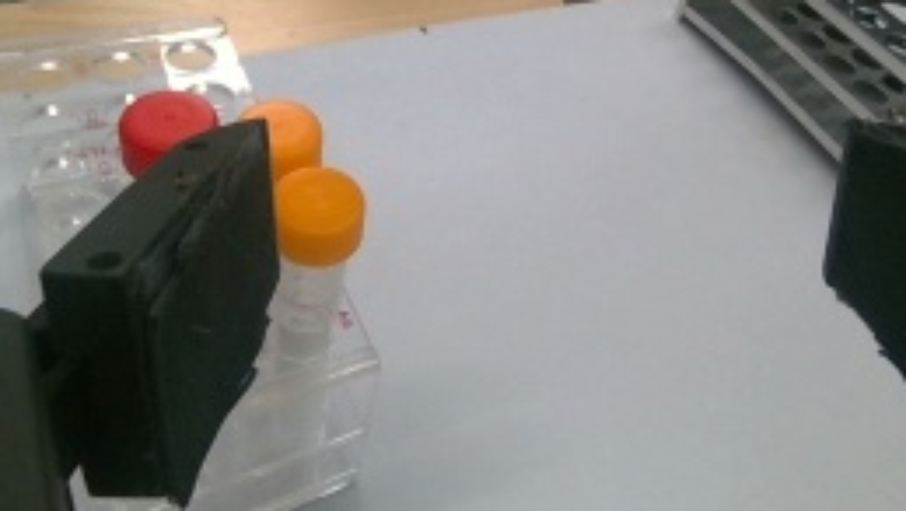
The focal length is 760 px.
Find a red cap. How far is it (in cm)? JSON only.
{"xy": [162, 117], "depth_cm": 16.4}
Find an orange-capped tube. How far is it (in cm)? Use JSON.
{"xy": [292, 120], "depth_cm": 18.0}
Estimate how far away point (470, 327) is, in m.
0.29
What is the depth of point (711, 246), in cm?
35.2
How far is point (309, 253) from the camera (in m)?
0.17
